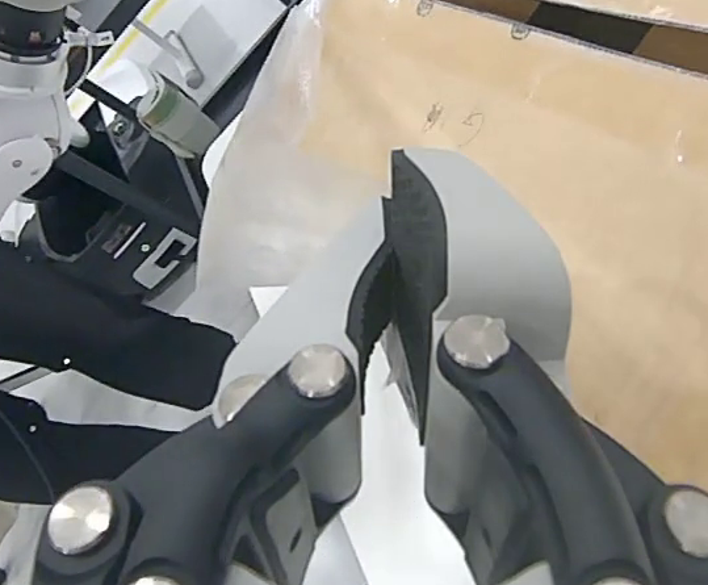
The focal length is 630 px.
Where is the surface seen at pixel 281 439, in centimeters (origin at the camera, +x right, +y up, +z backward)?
(-0.9, -1.8, -8.2)

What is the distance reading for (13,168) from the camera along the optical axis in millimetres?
478

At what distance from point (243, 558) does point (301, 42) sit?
336 mm

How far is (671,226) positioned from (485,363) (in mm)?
135

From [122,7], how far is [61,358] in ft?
1.623

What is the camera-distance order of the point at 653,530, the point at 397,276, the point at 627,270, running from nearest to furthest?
1. the point at 653,530
2. the point at 397,276
3. the point at 627,270

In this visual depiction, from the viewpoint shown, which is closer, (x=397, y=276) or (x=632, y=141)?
(x=397, y=276)

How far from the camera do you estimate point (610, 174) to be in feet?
0.680

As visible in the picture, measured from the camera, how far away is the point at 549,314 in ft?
0.316

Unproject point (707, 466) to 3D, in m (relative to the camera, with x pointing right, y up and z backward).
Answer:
(0.097, -0.050, -0.179)

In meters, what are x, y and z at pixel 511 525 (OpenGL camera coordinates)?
(0.018, -0.028, -0.080)

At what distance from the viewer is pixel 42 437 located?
37.64 inches

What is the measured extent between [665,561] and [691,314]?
134mm

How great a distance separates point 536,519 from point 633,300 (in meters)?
0.141

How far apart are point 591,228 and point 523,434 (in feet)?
0.489

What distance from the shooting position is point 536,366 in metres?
0.086

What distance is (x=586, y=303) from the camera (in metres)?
0.208

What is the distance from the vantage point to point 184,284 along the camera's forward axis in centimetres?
155.5

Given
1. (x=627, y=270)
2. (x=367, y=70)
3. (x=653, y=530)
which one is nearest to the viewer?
(x=653, y=530)

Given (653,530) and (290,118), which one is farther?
(290,118)

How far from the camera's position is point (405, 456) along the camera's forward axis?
447 mm

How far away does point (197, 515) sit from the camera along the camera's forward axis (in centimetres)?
7.4
